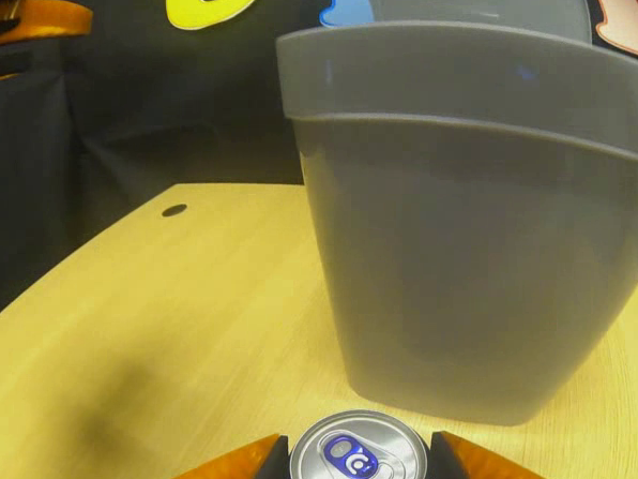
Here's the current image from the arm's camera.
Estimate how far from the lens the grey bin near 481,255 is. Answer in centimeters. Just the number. 12.7
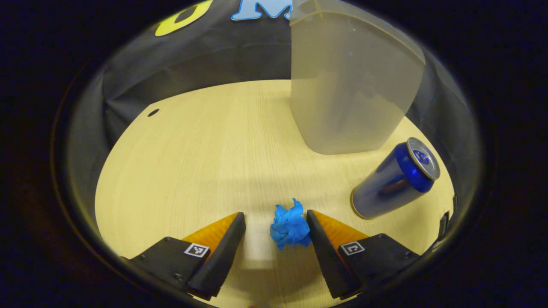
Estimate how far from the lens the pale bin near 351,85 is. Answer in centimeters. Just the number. 11.2
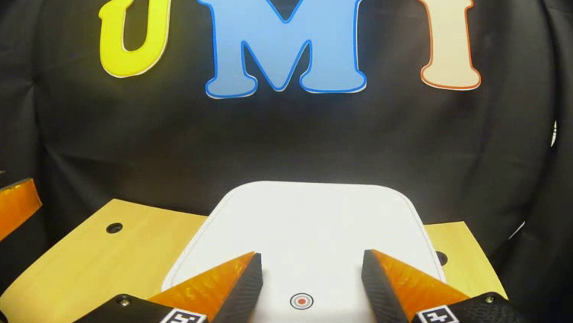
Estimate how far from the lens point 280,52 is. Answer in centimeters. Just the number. 41.1
